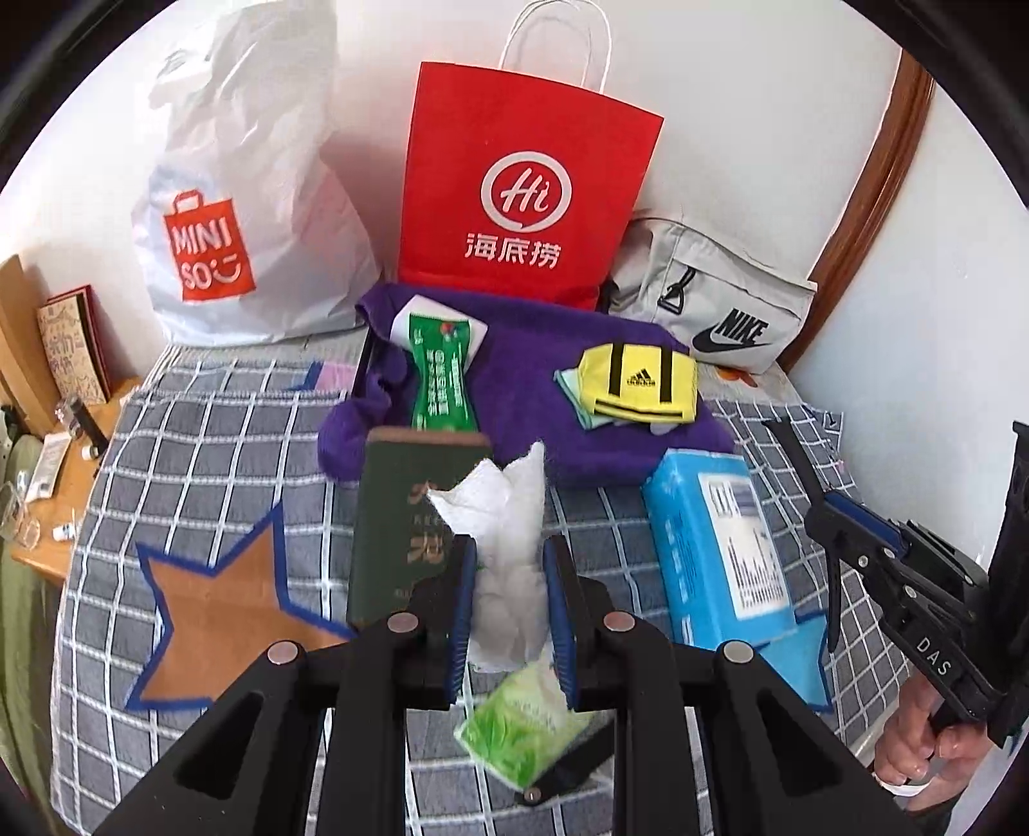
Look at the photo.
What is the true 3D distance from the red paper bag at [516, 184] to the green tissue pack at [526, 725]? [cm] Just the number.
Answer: 41.4
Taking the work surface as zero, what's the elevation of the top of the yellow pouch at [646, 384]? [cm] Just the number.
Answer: 7.5
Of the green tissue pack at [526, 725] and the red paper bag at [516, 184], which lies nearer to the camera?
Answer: green tissue pack
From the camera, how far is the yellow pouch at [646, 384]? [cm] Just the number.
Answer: 33.8
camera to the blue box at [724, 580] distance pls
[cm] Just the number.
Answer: 22.5
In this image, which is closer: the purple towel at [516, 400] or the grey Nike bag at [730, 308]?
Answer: purple towel
